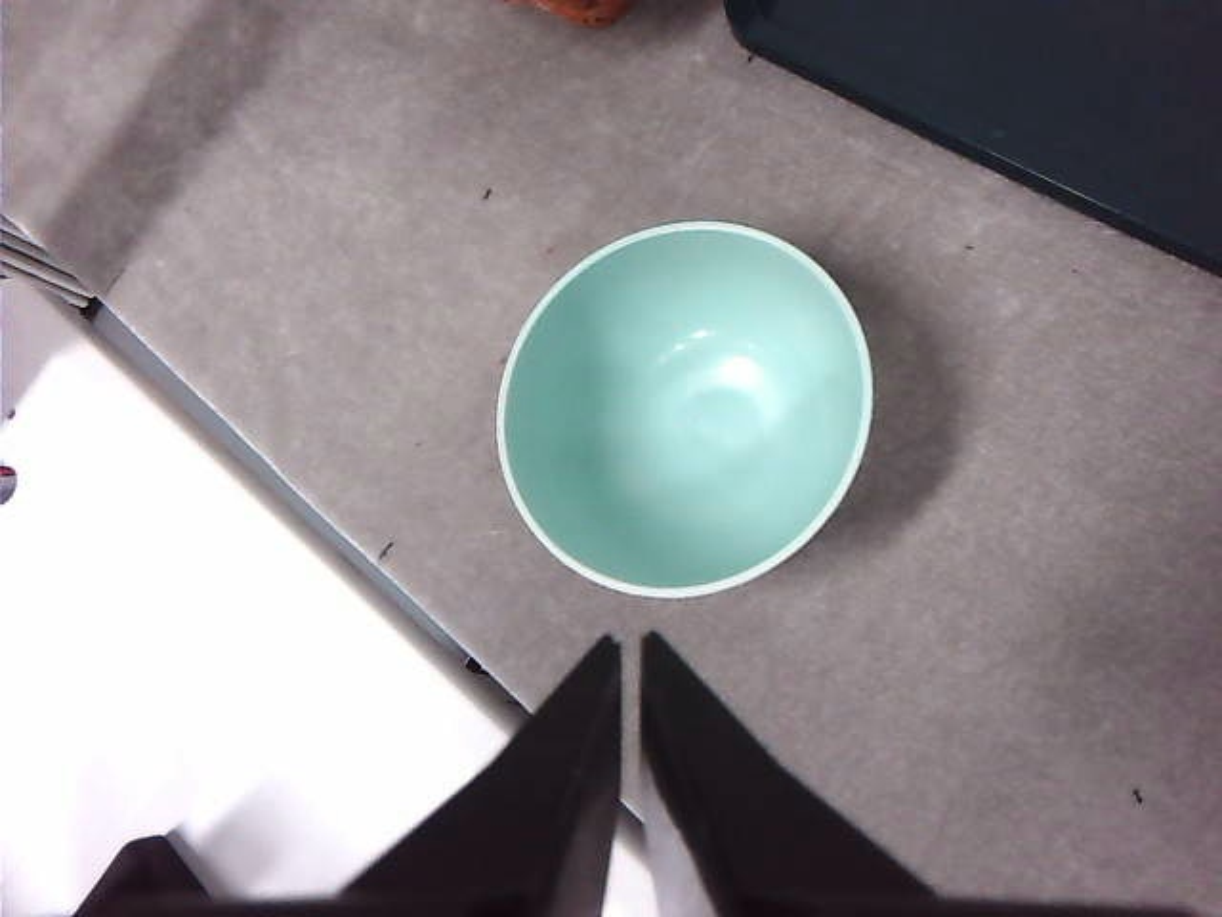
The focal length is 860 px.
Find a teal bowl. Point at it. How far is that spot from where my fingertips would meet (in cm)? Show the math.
Where the fingertips would meet: at (632, 662), depth ~ 12.3 cm
Teal bowl: at (684, 402), depth ~ 32.5 cm
Ahead = object depth - fingertip depth = 32.5 - 12.3 = 20.2 cm
Right of the fingertips ~ 2.1 cm
Down from the fingertips ~ -5.0 cm
Distance = sqrt(ahead**2 + right**2 + down**2) = sqrt(20.2**2 + 2.1**2 + (-5.0)**2) = 20.9 cm
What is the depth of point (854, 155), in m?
0.323
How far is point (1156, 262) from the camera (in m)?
0.280
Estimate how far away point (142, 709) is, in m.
0.377
